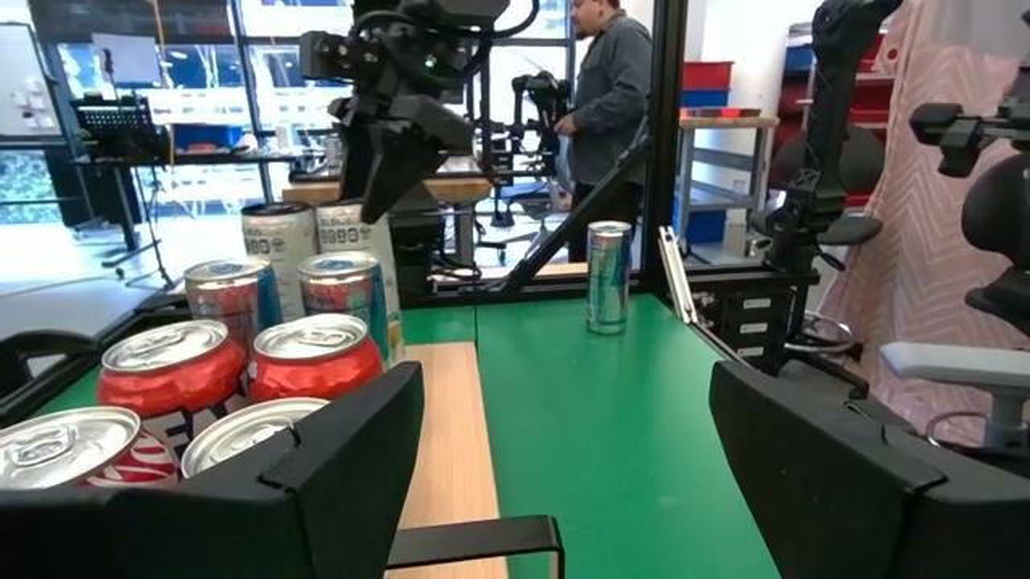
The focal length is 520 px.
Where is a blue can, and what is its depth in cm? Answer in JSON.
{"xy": [341, 274], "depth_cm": 33.6}
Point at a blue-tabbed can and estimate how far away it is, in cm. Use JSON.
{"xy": [609, 234], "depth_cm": 65.4}
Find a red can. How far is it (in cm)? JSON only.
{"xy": [316, 353], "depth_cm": 25.4}
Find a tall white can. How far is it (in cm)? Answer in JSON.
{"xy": [280, 238], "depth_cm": 40.7}
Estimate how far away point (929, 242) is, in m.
2.162
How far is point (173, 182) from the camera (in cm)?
369.0
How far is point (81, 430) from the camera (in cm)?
18.9
